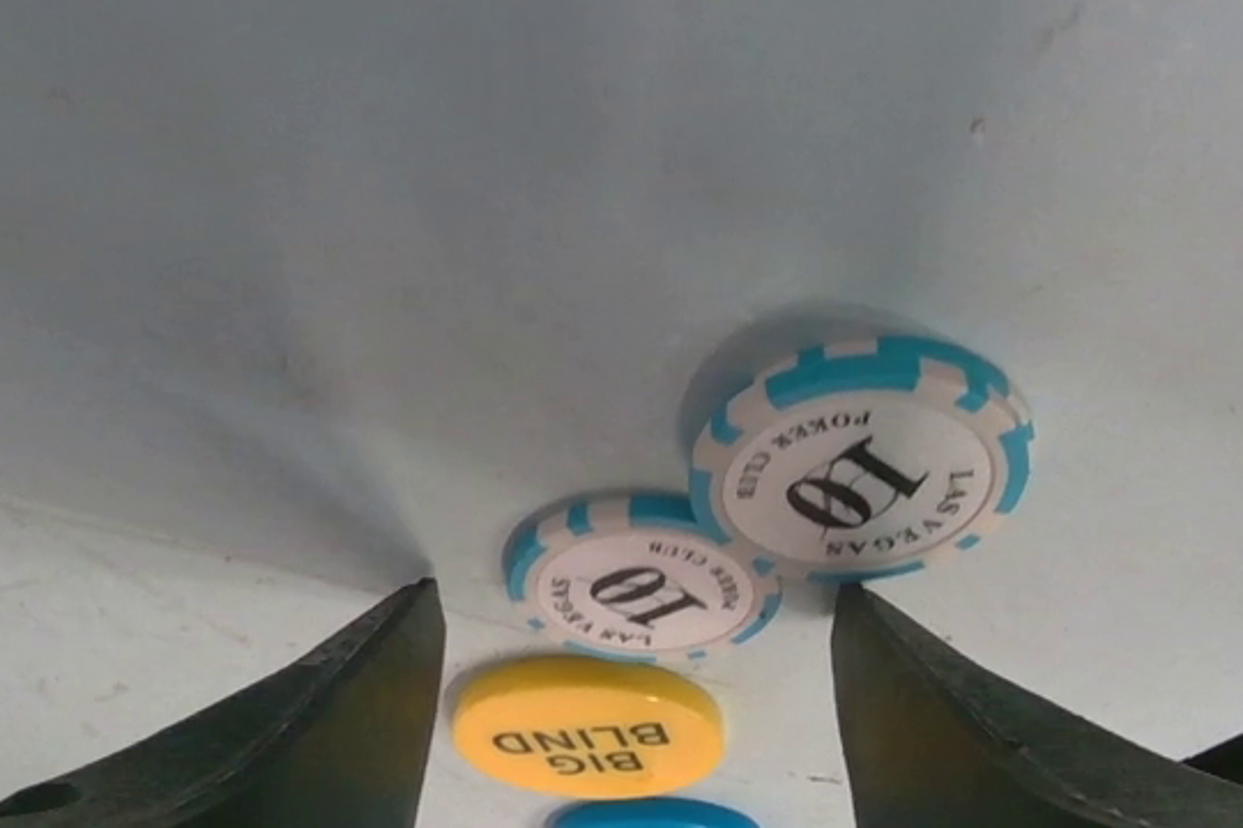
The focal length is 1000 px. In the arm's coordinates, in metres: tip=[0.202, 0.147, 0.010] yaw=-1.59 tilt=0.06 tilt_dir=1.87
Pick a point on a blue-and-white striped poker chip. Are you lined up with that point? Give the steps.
Blue-and-white striped poker chip: pixel (634, 592)
Going straight down, the gripper lands at: (635, 610)
Gap right in the picture: about 0.000 m
Gap up in the picture: about 0.005 m
Picture right, in the arm's axes = (cos(yaw), sin(yaw)) = (cos(-1.59), sin(-1.59)) = (-0.019, -1.000)
Picture up, in the arm's axes = (-sin(yaw), cos(yaw)) = (1.000, -0.019)
Move = gap right * picture right + gap up * picture up = 0.000 * (-0.019, -1.000) + 0.005 * (1.000, -0.019) = (0.005, 0.000) m
Goal = tip + move = (0.202, 0.147) + (0.005, 0.000) = (0.207, 0.147) m
Length of the move = sqrt(0.005^2 + 0.000^2) = 0.005 m
Lined up (within 0.02 m)? 0.005 < 0.02, so yes
